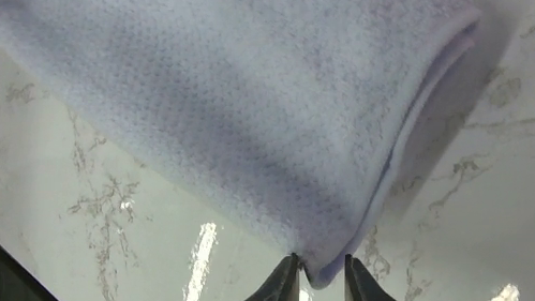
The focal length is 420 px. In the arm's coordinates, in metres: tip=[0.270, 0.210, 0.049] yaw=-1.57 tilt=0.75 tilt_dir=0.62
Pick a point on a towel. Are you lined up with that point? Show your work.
Towel: pixel (267, 78)
Spot straight below the gripper: (326, 262)
Gap right in the image ≈ -0.035 m
Gap up in the image ≈ 0.065 m
Image right, in the arm's axes = (cos(yaw), sin(yaw)) = (cos(-1.57), sin(-1.57)) = (0.001, -1.000)
Image up, in the arm's axes = (-sin(yaw), cos(yaw)) = (1.000, 0.001)
Move = gap right * image right + gap up * image up = -0.035 * (0.001, -1.000) + 0.065 * (1.000, 0.001) = (0.065, 0.035) m
New position = tip + move = (0.270, 0.210) + (0.065, 0.035) = (0.335, 0.245) m
Length of the move = sqrt(0.065^2 + 0.035^2) = 0.074 m
Lined up (within 0.02 m)? 0.074 >= 0.02, so no
